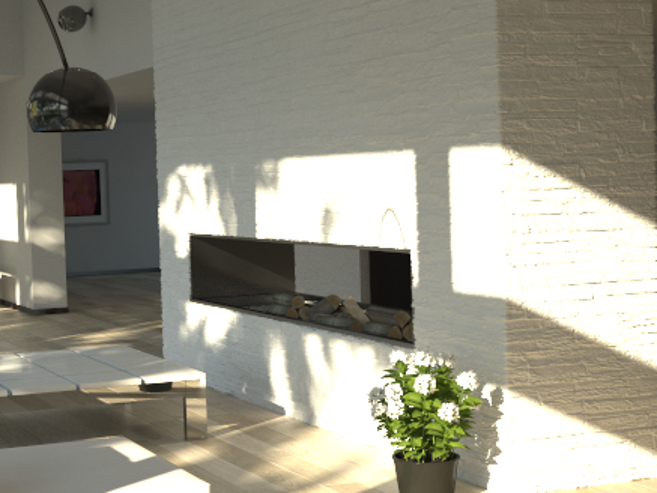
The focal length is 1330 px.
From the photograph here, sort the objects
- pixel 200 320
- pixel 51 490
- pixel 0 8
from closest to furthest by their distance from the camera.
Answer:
pixel 51 490, pixel 200 320, pixel 0 8

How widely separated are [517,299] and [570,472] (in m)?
0.69

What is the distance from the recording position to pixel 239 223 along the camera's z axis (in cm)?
713

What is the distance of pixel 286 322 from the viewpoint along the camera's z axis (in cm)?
668

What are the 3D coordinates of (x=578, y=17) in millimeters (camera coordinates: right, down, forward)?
(916, -852, 5086)

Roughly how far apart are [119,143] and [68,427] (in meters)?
10.8

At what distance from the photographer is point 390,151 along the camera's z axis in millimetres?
5664

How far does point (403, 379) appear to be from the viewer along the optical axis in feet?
16.2

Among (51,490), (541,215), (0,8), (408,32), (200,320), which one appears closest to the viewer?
(51,490)

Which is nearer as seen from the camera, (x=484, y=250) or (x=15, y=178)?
(x=484, y=250)

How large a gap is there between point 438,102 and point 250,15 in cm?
189

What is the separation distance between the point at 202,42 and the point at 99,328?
3954 mm

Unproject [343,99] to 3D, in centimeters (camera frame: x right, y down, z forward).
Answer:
(6, -66, 601)

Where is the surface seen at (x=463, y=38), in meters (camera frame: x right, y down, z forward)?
(0.50, -0.79, 5.12)

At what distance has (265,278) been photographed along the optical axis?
26.5 ft

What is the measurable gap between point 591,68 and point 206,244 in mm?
3326

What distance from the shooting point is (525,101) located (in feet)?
16.4

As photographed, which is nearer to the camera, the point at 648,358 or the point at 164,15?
the point at 648,358

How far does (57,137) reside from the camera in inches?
473

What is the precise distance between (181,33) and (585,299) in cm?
351

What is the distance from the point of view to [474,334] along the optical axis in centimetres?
516

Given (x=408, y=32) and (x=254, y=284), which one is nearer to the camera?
(x=408, y=32)

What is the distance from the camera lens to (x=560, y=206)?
200 inches
